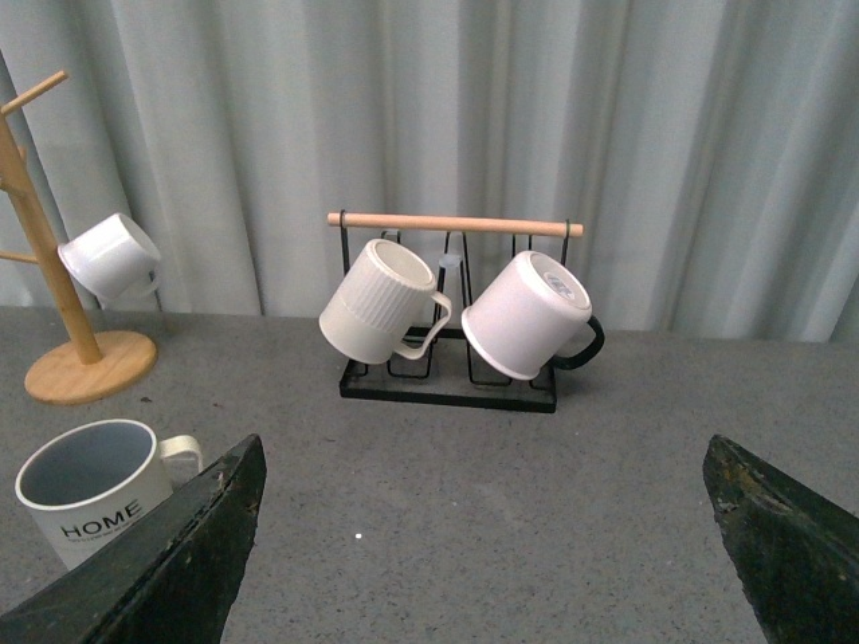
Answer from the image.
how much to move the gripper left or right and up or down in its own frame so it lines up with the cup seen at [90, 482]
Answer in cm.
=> Left: 25.4 cm / down: 21.9 cm
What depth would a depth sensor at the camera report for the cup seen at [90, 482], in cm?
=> Approx. 38.3 cm
